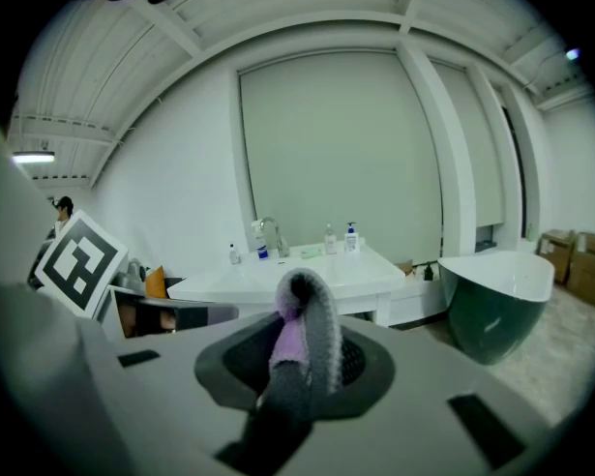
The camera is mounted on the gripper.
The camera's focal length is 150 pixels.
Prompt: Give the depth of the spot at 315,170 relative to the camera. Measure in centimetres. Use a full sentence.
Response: The distance between the lens and the spot at 315,170 is 101.4 cm.

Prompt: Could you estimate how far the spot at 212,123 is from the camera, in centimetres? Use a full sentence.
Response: The distance from the camera to the spot at 212,123 is 88.2 cm.

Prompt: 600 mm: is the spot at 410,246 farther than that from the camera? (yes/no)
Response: yes

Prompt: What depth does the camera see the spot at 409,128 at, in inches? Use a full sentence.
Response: Seen from the camera, the spot at 409,128 lies at a depth of 32.6 in.

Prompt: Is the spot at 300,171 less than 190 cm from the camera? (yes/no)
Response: yes

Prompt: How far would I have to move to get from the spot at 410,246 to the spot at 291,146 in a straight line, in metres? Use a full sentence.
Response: Measured in 3D, the distance from the spot at 410,246 to the spot at 291,146 is 1.232 m.

